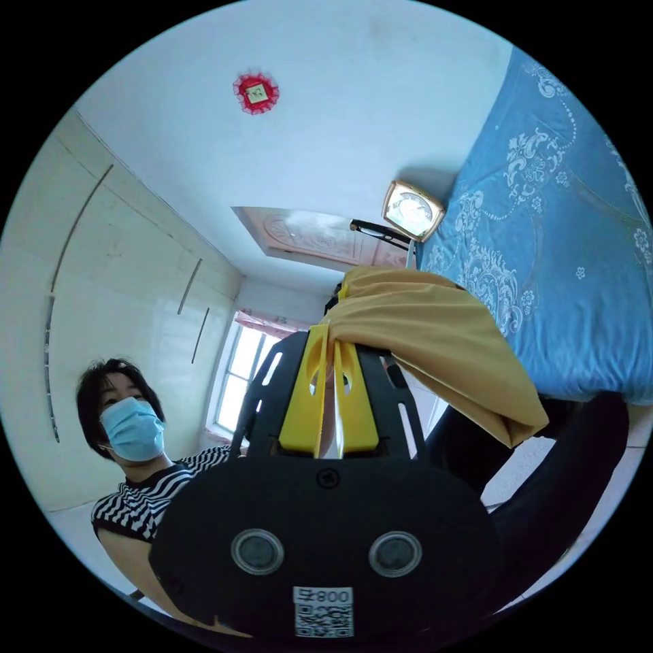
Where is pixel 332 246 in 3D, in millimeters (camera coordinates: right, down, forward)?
(43, -904, 1914)

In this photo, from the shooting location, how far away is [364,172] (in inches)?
33.45

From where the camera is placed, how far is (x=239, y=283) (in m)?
3.328

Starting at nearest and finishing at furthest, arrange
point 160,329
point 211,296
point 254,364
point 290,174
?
point 290,174 → point 160,329 → point 211,296 → point 254,364

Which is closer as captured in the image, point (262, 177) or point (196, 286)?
point (262, 177)

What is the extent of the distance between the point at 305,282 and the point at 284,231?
3.631 feet

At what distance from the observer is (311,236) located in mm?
1818

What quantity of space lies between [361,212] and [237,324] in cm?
307.0

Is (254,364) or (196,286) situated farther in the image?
(254,364)

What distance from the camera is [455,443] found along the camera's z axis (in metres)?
0.322

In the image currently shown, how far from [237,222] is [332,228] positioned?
1024mm

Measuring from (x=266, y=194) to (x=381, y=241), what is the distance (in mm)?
1043

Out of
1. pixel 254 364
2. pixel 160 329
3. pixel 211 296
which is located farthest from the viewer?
pixel 254 364

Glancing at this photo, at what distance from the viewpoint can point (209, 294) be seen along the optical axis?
265.7 centimetres

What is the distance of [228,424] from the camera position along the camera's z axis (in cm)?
333.6

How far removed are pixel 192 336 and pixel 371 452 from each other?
323.8cm

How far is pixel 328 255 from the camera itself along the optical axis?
2122mm

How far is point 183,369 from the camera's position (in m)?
2.459

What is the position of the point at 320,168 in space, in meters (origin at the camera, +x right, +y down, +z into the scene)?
(-0.048, -0.971, 0.891)

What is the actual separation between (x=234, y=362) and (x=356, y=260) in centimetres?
297.2

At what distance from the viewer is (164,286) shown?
1780 millimetres

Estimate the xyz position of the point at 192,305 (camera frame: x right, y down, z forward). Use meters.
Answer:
(-1.981, -0.390, 2.361)

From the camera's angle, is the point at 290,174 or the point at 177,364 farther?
the point at 177,364
